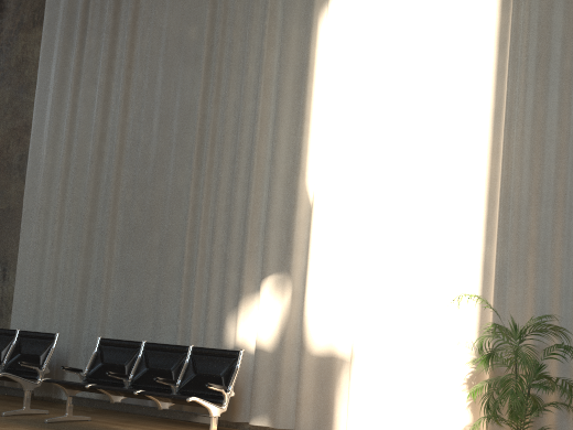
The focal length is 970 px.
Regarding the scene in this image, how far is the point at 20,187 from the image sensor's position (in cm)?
1220

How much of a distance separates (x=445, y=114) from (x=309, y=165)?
5.05ft

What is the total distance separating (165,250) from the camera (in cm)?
1047

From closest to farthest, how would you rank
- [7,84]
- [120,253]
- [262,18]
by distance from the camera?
1. [262,18]
2. [120,253]
3. [7,84]

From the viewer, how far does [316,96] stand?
9.67 metres

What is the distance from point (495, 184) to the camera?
8.40 m

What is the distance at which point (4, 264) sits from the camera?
12.2 meters

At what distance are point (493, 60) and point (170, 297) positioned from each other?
13.8 feet

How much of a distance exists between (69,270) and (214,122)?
2.52 m

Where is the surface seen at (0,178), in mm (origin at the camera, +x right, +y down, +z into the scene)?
(-3523, -445, 12441)

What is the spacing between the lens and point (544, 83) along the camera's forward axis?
8.22 meters

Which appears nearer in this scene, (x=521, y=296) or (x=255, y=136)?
(x=521, y=296)

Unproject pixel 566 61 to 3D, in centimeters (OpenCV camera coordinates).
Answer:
(239, -131, 816)

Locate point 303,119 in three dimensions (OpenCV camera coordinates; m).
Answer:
(0.18, -0.94, 9.63)

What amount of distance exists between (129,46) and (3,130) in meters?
2.38

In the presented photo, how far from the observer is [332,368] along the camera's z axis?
29.7 feet

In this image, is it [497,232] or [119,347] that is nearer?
[497,232]

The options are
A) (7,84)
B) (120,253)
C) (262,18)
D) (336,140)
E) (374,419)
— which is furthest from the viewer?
(7,84)

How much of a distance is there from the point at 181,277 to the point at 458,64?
12.2 ft

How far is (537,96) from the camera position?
8.28 meters

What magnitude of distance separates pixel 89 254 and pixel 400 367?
4194 millimetres

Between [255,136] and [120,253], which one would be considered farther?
[120,253]

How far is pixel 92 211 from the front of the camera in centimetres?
1117
